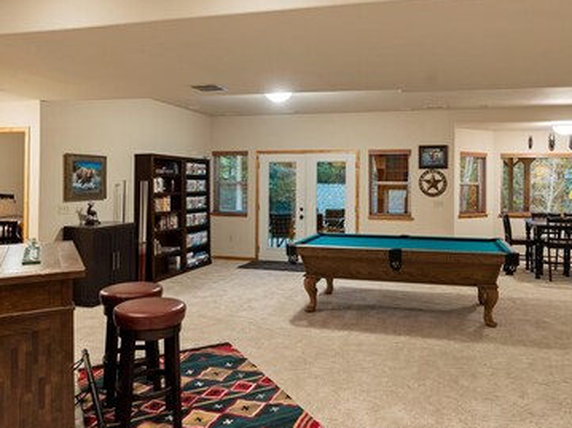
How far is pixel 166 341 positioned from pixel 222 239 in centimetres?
658

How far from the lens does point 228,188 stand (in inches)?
380

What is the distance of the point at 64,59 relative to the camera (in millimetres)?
3752

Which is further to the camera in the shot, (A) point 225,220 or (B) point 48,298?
(A) point 225,220

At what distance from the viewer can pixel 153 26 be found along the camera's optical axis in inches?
114

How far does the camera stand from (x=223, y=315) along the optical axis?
18.4 ft

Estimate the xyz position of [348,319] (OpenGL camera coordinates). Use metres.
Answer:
(0.71, -1.16, -5.34)

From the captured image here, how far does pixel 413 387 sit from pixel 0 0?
12.7 feet

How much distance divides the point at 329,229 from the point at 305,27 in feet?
20.7

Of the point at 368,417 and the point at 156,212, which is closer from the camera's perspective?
the point at 368,417

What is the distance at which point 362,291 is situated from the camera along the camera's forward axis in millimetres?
6494

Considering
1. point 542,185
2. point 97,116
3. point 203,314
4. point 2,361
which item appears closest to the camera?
point 2,361

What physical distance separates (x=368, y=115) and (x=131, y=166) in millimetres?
4170

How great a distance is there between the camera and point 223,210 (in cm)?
964

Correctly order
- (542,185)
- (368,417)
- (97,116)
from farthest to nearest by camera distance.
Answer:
(542,185)
(97,116)
(368,417)

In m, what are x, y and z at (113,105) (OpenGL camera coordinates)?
(-2.43, 1.56, -6.96)

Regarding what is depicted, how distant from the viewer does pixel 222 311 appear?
5.82 m

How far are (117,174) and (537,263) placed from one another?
655cm

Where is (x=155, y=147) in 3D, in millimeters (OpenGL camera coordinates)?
(-2087, 1103, -7873)

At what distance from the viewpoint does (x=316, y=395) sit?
3.53 meters

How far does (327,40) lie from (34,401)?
2.61 metres

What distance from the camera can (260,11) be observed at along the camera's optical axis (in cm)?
258

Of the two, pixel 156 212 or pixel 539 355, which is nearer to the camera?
pixel 539 355
